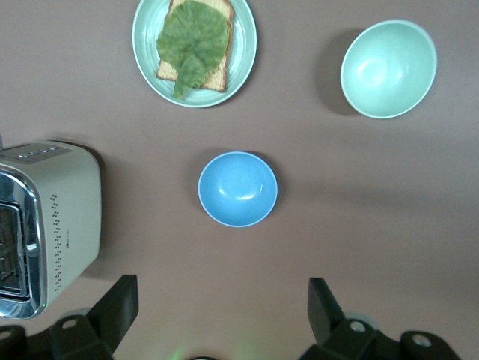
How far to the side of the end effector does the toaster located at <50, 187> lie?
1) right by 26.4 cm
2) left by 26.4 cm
2) left by 26.4 cm
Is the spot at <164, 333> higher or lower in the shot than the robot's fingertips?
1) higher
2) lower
2) lower
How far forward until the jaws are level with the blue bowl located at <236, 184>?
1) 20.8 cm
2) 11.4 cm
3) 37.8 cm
3) 37.8 cm
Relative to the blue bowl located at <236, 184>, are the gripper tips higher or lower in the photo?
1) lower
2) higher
1) lower
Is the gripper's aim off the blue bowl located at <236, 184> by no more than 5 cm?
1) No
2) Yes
2) Yes
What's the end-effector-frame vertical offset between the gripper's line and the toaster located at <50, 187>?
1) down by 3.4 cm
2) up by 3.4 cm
2) up by 3.4 cm
